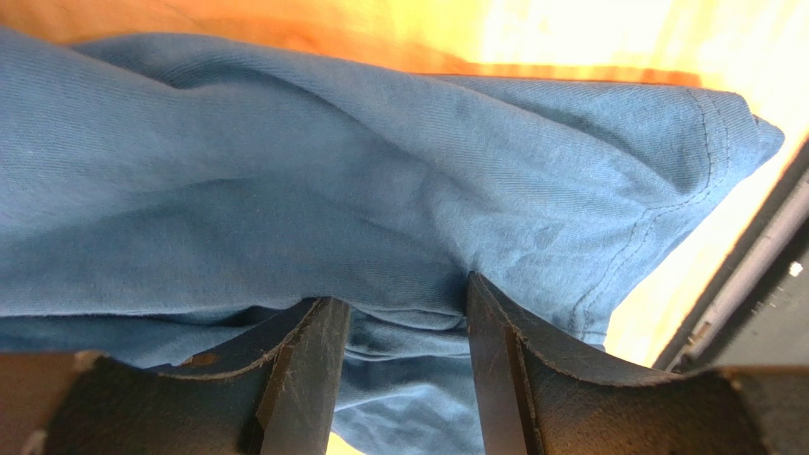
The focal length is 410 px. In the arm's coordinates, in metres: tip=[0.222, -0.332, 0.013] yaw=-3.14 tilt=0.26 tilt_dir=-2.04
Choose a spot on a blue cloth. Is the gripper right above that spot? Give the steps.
Blue cloth: pixel (237, 175)
Spot straight below the gripper: (408, 283)
Offset right in the image: about -0.048 m
Offset up in the image: about 0.048 m
Image right, in the arm's axes = (cos(yaw), sin(yaw)) = (cos(-3.14), sin(-3.14)) = (-1.000, -0.002)
Image up, in the arm's axes = (-sin(yaw), cos(yaw)) = (0.002, -1.000)
Move = offset right * image right + offset up * image up = -0.048 * (-1.000, -0.002) + 0.048 * (0.002, -1.000) = (0.048, -0.048) m
Goal = tip + move = (0.222, -0.332) + (0.048, -0.048) = (0.270, -0.380) m
Length of the move = sqrt(0.048^2 + (-0.048)^2) = 0.068 m
Lined up (within 0.02 m)? 0.068 >= 0.02, so no
